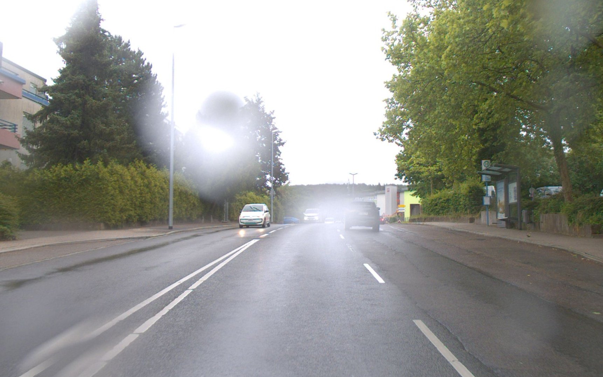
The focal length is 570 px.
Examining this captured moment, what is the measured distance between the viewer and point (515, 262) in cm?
1334

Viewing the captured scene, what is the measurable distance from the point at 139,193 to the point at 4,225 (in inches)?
479

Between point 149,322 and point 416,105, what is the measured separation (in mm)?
17805

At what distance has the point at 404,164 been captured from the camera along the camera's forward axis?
171 feet

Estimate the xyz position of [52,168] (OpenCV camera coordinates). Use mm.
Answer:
(-12054, -917, 27638)

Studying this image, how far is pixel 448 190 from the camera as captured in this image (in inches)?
1782

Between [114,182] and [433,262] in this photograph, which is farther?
[114,182]

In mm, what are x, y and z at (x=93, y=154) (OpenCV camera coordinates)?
(-10333, -1598, 28297)

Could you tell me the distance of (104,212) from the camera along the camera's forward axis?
25.6 m

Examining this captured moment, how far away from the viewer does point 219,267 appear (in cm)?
1154

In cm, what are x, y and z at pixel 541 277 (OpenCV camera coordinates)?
(473, 167, 1102)

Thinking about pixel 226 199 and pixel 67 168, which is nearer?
pixel 67 168

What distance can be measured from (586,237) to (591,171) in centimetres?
4015

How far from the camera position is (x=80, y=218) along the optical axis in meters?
25.5

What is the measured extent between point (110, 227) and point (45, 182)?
3541 mm

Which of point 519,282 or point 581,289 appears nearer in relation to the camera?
point 581,289

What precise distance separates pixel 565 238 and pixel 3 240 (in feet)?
58.4

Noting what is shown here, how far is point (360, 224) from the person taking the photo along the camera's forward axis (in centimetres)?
2930

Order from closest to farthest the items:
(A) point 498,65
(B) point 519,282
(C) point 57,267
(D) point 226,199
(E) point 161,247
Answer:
(B) point 519,282 < (C) point 57,267 < (E) point 161,247 < (A) point 498,65 < (D) point 226,199

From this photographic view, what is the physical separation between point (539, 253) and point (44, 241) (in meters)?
14.5

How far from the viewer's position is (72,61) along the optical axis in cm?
3090

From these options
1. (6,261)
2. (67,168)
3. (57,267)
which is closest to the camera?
(57,267)

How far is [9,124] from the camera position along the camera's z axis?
1335 inches
